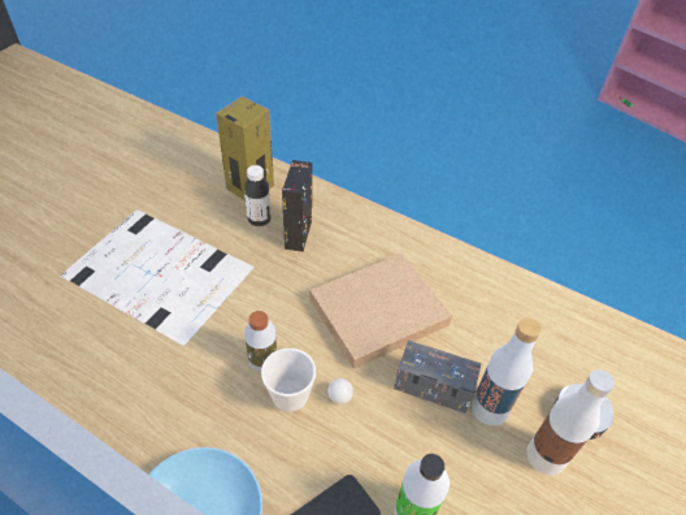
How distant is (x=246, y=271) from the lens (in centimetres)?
114.7

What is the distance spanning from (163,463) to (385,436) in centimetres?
33.6

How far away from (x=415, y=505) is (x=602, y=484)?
32.2cm

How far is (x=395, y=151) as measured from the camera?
238.5 cm

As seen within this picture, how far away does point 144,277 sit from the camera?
112.6 centimetres

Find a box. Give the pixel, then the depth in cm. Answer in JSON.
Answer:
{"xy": [437, 376], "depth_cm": 93.9}

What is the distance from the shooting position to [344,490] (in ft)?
2.857

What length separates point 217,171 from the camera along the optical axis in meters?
1.334

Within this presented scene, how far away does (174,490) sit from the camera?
860 millimetres

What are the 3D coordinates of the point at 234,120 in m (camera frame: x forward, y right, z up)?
(1.135, -0.206, 0.258)

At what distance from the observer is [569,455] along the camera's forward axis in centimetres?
85.7

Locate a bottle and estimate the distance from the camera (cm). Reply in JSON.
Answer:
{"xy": [259, 340], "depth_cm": 94.0}

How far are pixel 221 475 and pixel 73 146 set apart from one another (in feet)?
2.876

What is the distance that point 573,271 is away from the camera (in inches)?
79.16

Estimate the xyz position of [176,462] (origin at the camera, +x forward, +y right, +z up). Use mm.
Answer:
(868, -245, -299)

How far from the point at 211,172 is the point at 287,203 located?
0.318 metres
